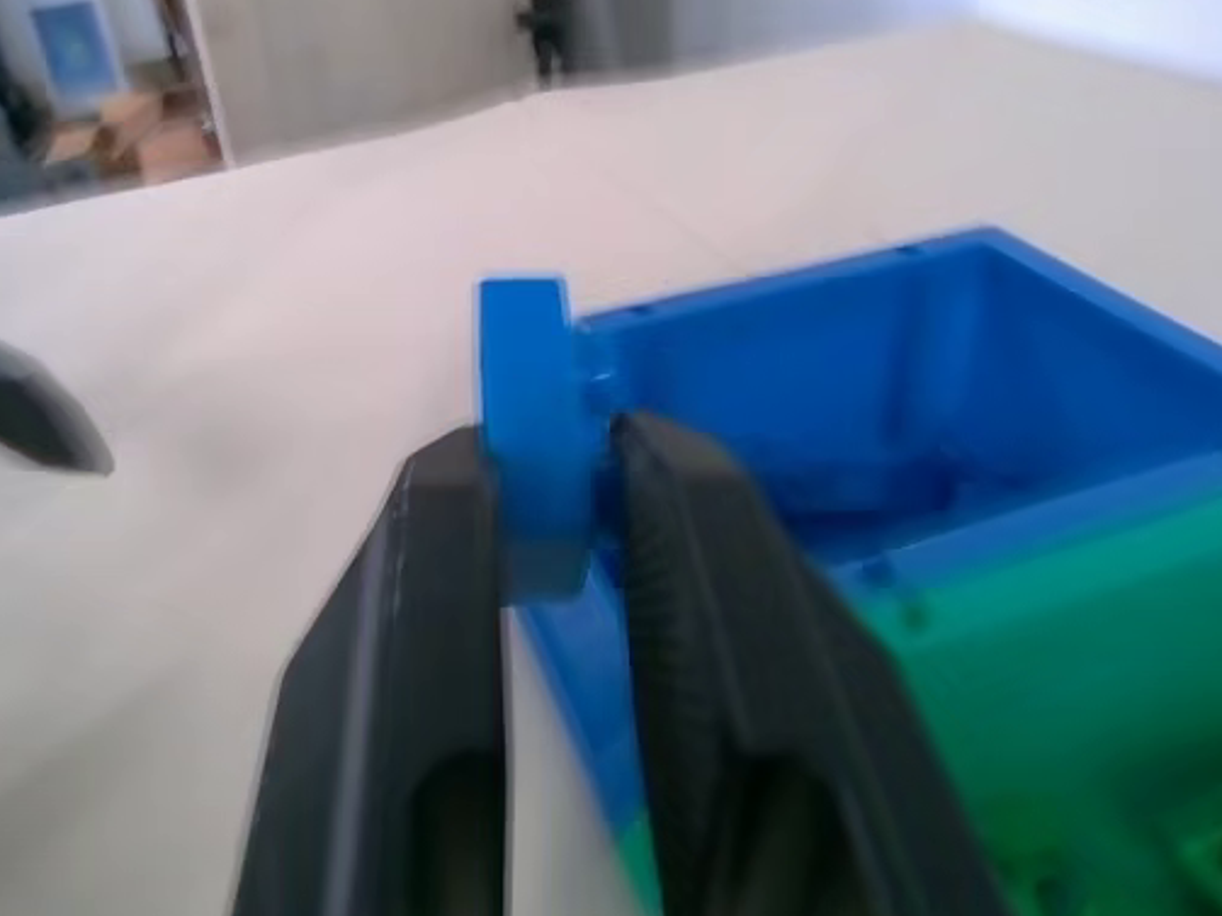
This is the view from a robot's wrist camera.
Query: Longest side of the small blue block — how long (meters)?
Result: Around 0.034 m, longest side.
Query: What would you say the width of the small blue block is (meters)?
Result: I'd say 0.012 m.
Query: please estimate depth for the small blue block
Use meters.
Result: 0.095 m, roughly.
